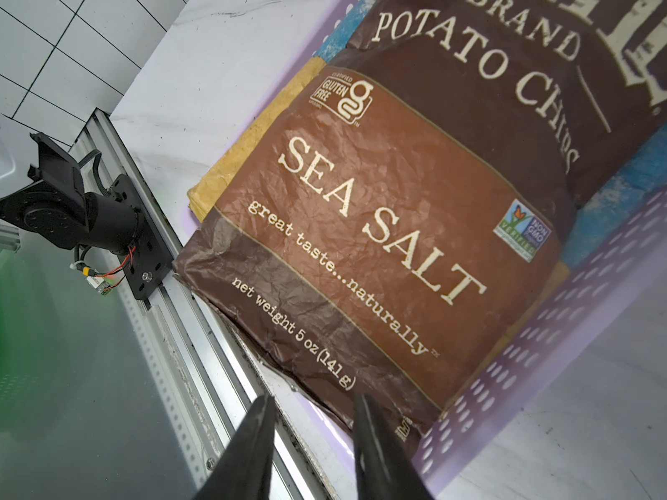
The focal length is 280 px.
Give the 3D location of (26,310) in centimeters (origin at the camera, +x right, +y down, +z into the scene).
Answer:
(-53.5, 9.9, 44.5)

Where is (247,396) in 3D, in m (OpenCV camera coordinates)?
(-0.087, 0.136, 0.272)

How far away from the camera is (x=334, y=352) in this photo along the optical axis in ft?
0.49

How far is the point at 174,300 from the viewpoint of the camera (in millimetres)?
333

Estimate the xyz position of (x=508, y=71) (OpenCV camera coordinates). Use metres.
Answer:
(0.079, -0.076, 0.134)

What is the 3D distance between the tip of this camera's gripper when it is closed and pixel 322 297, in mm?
60

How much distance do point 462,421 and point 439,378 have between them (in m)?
0.03

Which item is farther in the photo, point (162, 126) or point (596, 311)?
point (162, 126)

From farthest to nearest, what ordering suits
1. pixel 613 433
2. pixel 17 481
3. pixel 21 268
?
pixel 21 268 → pixel 17 481 → pixel 613 433

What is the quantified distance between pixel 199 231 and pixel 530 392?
18.5 cm

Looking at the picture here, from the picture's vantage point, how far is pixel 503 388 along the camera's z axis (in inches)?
5.73

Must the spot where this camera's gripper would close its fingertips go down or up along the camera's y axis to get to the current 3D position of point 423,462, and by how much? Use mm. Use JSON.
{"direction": "down", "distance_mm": 57}

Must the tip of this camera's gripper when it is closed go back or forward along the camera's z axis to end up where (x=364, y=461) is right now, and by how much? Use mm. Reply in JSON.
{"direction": "back", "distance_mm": 18}

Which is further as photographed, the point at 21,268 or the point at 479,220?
the point at 21,268

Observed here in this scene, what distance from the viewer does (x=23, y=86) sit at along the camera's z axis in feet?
1.41

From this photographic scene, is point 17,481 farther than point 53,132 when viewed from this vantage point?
No

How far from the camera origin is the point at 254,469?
0.07 metres

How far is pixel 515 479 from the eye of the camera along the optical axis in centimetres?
19.1

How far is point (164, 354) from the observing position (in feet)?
1.04

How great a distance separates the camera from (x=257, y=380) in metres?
0.28

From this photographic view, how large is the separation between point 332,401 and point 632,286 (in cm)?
14.1

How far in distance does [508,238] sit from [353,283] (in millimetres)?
74

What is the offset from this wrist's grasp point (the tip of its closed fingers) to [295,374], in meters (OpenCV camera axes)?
(-0.014, 0.012, 0.054)

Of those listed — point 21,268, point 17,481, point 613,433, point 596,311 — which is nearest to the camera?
point 596,311

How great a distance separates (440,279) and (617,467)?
16.2cm

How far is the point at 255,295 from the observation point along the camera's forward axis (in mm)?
154

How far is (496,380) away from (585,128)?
0.12 metres
